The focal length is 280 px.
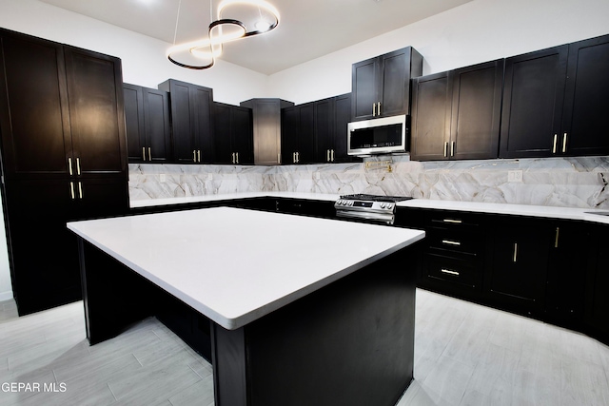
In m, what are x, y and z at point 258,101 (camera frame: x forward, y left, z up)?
(4.59, 0.75, 1.66)

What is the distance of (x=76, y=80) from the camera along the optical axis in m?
2.63

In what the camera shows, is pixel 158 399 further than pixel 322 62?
No

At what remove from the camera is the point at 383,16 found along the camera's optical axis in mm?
3309

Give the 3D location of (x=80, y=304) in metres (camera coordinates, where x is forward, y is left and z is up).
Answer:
(2.71, 2.17, -0.98)

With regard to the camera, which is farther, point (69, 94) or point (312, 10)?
point (312, 10)

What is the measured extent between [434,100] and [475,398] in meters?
2.71

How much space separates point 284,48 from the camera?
4.12m

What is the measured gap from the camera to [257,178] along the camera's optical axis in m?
5.20

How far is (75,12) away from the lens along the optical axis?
124 inches

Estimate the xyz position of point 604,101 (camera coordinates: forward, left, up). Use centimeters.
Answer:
(220, -236, 80)

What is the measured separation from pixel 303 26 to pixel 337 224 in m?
2.96

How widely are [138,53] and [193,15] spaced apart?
1.01m

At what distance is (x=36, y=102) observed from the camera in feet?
8.02

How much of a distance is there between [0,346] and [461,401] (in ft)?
10.2

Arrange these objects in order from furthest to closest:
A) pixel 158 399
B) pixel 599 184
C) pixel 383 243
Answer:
pixel 599 184 > pixel 158 399 > pixel 383 243

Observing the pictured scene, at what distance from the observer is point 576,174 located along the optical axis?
2.60 m

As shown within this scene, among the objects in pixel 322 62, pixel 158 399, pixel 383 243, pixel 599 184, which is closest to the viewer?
pixel 383 243

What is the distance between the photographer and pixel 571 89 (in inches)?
91.6

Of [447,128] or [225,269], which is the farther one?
[447,128]

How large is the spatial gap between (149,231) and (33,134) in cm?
191

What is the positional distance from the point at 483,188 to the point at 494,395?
2.17 metres

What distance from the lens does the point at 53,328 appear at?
2.28 m
